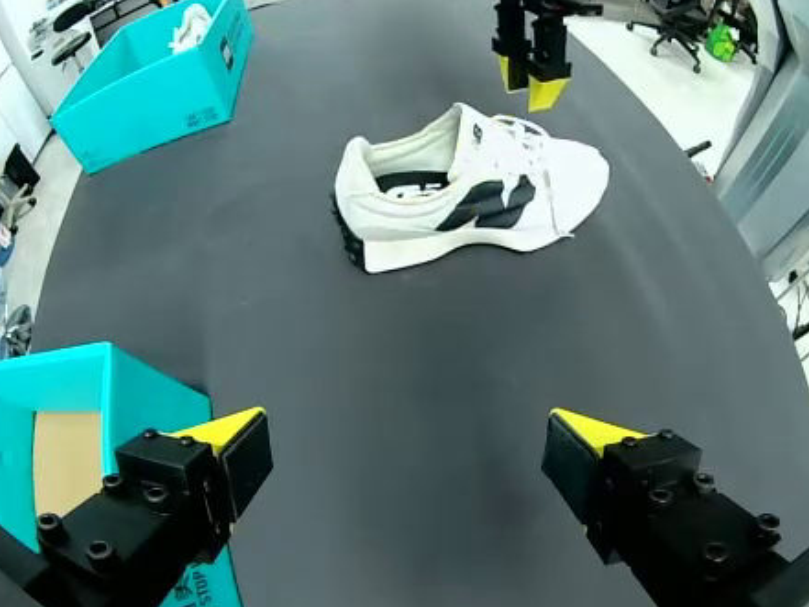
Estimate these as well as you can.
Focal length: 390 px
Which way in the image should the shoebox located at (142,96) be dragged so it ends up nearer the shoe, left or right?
right

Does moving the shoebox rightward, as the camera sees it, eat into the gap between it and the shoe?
yes

